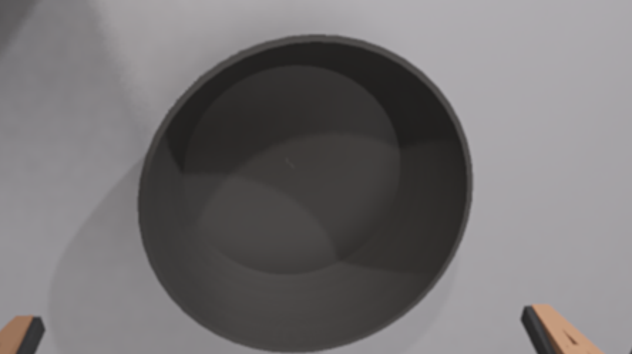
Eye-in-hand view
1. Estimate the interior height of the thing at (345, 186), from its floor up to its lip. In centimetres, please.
3.2
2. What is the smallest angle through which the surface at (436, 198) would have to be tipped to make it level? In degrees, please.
72
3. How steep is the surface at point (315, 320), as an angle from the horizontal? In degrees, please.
75
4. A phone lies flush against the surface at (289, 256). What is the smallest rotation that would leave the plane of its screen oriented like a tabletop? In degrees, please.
0
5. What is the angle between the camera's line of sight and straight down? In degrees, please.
22
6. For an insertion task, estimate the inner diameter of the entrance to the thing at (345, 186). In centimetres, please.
9.9
